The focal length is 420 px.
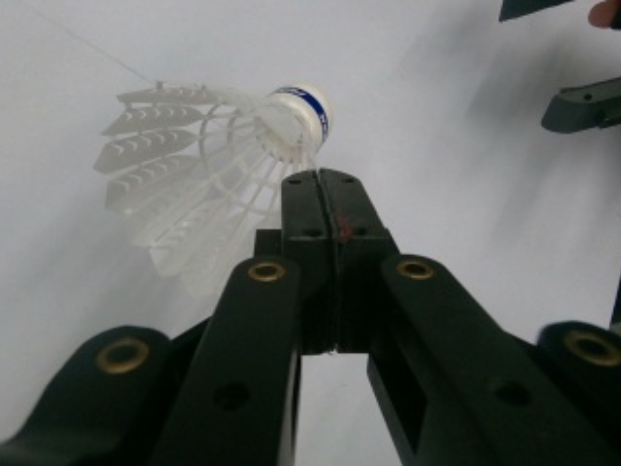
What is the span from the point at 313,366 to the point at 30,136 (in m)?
0.15

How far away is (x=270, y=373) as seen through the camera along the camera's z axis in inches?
2.18

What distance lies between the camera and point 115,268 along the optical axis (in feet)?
0.55

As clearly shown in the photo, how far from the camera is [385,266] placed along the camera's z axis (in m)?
0.08

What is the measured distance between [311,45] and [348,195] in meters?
0.15

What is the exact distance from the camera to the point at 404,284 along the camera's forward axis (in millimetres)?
76

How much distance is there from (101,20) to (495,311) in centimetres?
24.0

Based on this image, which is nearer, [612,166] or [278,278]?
[278,278]

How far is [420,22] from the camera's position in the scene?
0.25m

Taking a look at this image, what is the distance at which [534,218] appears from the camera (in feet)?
0.77

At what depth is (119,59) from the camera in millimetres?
194

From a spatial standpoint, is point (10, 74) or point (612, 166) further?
point (612, 166)

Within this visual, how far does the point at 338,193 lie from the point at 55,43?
6.46 inches

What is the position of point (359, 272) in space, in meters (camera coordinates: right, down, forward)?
(0.010, 0.008, 0.089)

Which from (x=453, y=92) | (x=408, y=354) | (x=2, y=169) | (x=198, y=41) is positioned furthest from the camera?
(x=453, y=92)

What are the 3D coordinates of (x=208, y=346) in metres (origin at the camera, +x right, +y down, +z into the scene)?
(-0.015, 0.016, 0.060)

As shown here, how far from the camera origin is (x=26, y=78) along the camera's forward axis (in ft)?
0.59

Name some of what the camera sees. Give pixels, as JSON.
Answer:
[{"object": "shuttlecock", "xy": [214, 156]}]
